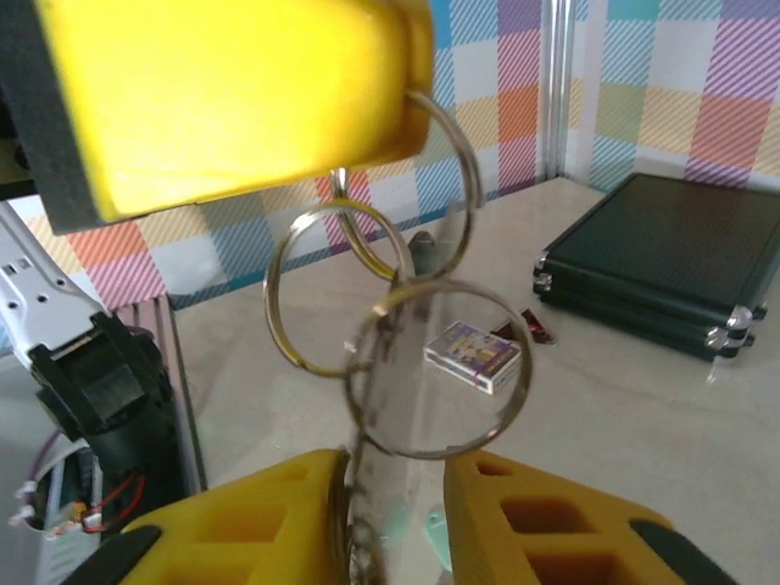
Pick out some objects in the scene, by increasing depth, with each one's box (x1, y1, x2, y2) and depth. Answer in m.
black case: [534, 174, 780, 360]; 0.475 m
dark small object: [491, 308, 556, 345]; 0.520 m

